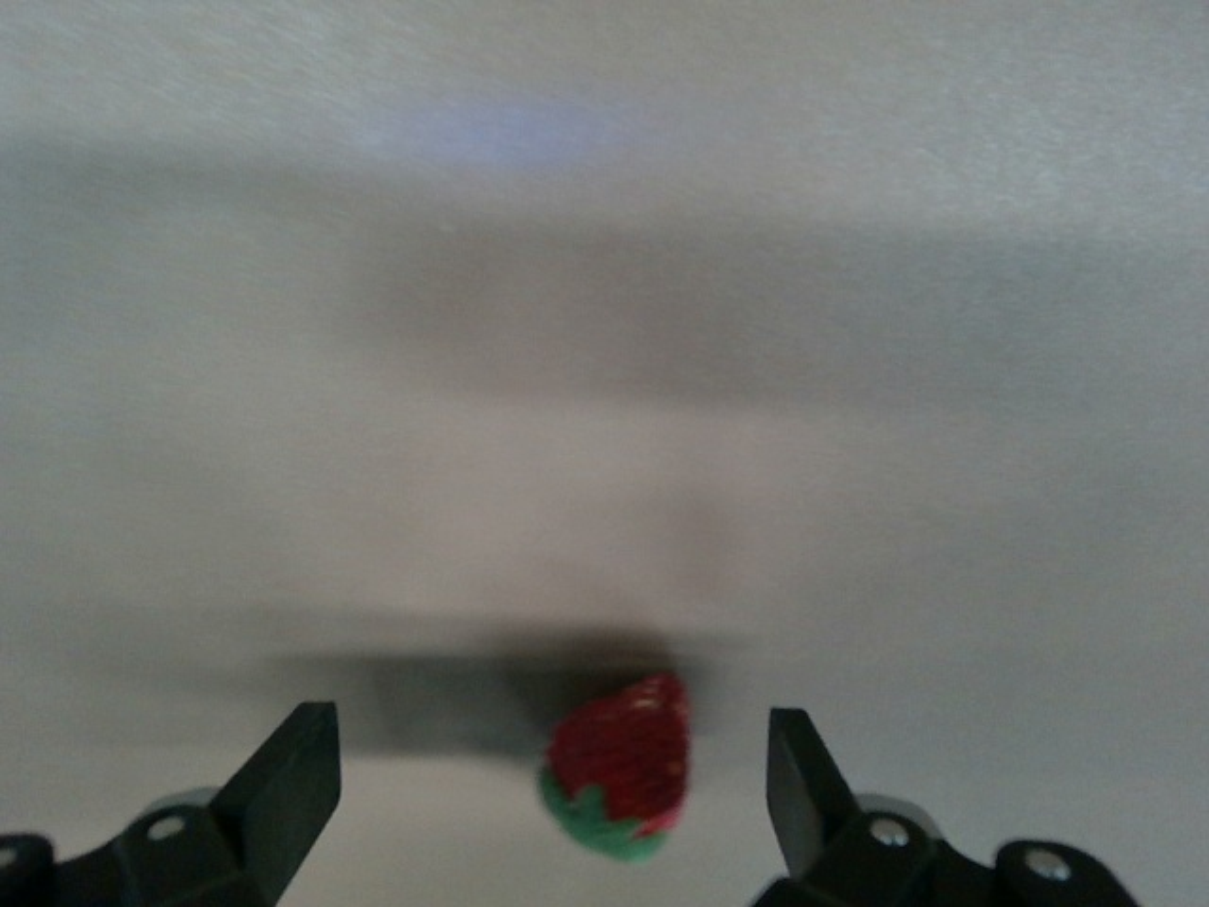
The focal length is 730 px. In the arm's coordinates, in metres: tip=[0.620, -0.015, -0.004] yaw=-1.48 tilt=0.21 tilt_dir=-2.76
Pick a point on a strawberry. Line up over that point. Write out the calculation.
Strawberry: at (614, 775)
Going straight down, the gripper lands at: (561, 722)
Offset right in the picture ≈ 0.011 m
Offset up in the picture ≈ 0.006 m (as if seen from straight overhead; perspective puts the point's pixel below the landing spot)
Picture right, in the arm's axes = (cos(yaw), sin(yaw)) = (cos(-1.48), sin(-1.48)) = (0.091, -0.996)
Picture up, in the arm's axes = (-sin(yaw), cos(yaw)) = (0.996, 0.091)
Move = offset right × picture right + offset up × picture up = 0.011 × (0.091, -0.996) + 0.006 × (0.996, 0.091) = (0.007, -0.010) m
New position = tip + move = (0.620, -0.015) + (0.007, -0.010) = (0.627, -0.025) m
Distance to move = √(0.007² + (-0.010)²) = 0.012 m
Lined up already (within 0.02 m)? 0.012 < 0.02, so yes
